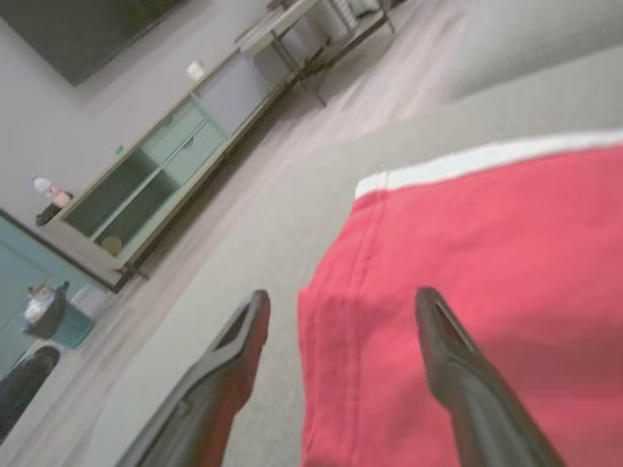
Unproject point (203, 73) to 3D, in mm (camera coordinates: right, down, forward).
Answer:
(-653, -972, 2369)

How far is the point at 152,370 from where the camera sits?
0.375 metres

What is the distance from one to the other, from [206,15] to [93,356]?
7.518 feet

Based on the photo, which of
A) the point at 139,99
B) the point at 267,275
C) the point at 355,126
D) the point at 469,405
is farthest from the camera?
the point at 139,99

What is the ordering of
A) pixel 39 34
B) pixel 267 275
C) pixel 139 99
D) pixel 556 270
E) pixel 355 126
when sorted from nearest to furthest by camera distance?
pixel 556 270, pixel 267 275, pixel 355 126, pixel 39 34, pixel 139 99

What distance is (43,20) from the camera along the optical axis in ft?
6.500

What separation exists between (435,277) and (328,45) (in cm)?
355.5

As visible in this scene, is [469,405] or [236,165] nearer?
[469,405]

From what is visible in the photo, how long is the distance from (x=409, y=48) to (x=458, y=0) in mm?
402

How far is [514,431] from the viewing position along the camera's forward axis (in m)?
0.056

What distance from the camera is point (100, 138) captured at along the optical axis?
2191 millimetres

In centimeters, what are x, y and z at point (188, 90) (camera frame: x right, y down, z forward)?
(-69.1, -80.3, 218.6)

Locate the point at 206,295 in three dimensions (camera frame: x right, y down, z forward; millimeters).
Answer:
(-115, 69, 404)

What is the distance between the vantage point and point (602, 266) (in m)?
0.103

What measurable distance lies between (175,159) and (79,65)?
675 mm

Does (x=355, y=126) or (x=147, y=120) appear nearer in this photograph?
(x=355, y=126)

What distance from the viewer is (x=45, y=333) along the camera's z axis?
1.812 meters

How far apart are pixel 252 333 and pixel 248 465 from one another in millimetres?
156

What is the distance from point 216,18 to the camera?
2705mm

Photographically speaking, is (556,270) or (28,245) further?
(28,245)

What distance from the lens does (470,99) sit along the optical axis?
0.333 m

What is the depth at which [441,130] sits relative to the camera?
0.318 metres

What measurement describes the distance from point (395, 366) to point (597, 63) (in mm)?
267
